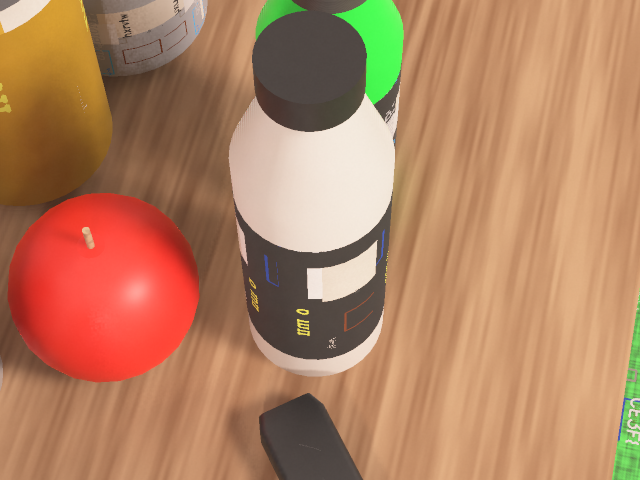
How far are pixel (x=13, y=115) and the bottle seen at (x=312, y=196) from each other?
Answer: 132 mm
what is distance of the bottle seen at (x=312, y=196) to the camera
Answer: 378 mm
Tell me the distance from the camera to pixel (x=13, y=115).
Answer: 458 mm
If I'm looking through this camera, how far away is pixel (x=171, y=461)?
Answer: 466 mm
How far is pixel (x=401, y=391) from where the picture was taken?
Answer: 478 mm
Tell me the distance from the camera to pixel (x=499, y=216).
Answer: 511 mm
What distance is pixel (x=491, y=338) from the camera at?
Answer: 487 mm
